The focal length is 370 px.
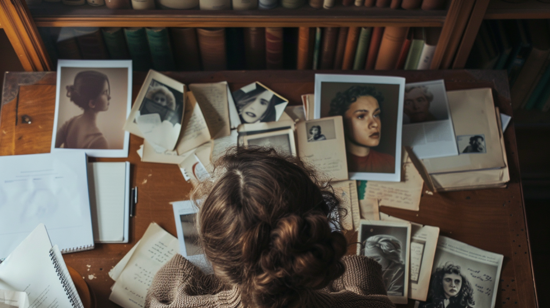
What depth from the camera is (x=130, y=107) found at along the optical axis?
0.98 meters

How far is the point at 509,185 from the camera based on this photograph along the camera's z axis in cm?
95

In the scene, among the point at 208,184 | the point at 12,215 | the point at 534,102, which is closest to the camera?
the point at 208,184

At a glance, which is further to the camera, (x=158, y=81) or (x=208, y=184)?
(x=158, y=81)

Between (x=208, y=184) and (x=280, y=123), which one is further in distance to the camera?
(x=280, y=123)

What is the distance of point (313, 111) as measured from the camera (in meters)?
0.98

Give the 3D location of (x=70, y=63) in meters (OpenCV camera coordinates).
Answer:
(-0.54, -0.24, 0.98)

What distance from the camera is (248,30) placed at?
1.01 meters

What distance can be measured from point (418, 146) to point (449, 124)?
0.35 feet

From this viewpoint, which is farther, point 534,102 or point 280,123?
point 534,102

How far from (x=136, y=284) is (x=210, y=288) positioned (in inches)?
7.3

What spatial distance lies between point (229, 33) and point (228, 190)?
0.64m

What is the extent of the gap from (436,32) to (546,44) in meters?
0.34

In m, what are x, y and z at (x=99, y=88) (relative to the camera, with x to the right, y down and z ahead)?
(-0.46, -0.17, 0.98)

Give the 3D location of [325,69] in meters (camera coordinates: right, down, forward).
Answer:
(0.14, -0.24, 1.07)

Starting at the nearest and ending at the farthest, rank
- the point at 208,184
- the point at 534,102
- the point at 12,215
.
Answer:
the point at 208,184 < the point at 12,215 < the point at 534,102

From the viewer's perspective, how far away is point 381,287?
31.6 inches

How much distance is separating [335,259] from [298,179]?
13 cm

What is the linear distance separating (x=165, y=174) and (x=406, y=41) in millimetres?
725

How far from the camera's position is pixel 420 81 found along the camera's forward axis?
1017 mm

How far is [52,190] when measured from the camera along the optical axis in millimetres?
900

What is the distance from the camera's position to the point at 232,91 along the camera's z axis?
1.00 m

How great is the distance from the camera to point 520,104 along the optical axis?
124 centimetres
